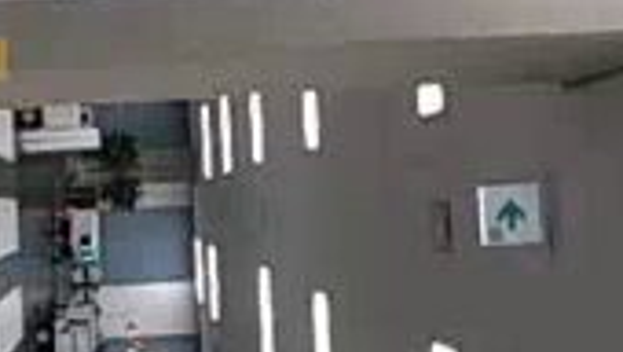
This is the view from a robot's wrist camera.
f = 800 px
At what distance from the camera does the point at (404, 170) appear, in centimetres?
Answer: 466.6 cm, roughly.
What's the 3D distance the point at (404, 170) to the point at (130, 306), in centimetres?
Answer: Just about 588.4 cm.
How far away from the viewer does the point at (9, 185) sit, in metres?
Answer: 7.377 m from the camera.
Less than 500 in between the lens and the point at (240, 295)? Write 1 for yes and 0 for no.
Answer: 1
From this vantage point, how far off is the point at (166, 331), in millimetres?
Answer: I'd estimate 9725 mm.
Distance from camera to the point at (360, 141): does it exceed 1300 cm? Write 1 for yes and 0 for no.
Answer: 0
